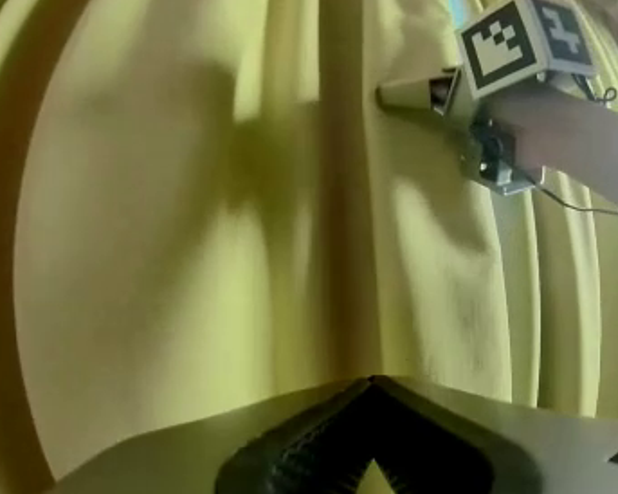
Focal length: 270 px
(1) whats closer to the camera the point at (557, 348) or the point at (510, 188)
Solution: the point at (510, 188)
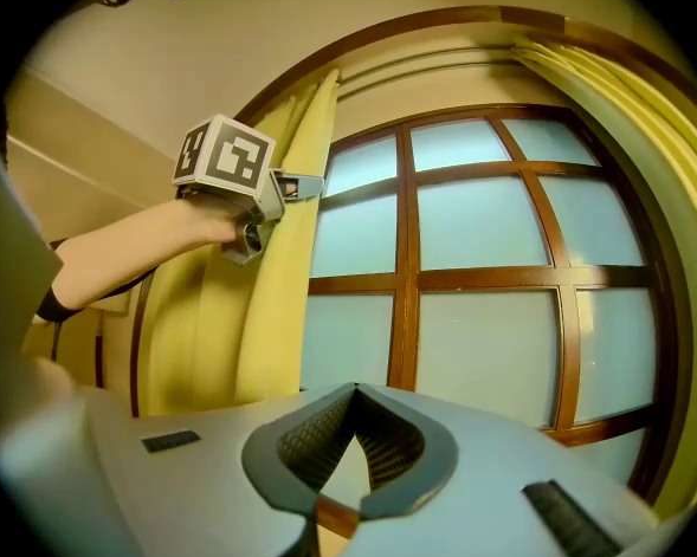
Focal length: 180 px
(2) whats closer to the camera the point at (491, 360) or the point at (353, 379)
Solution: the point at (491, 360)
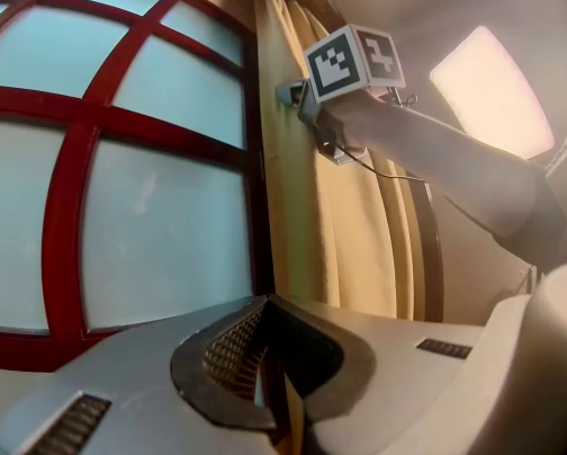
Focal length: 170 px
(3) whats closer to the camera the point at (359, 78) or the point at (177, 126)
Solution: the point at (359, 78)
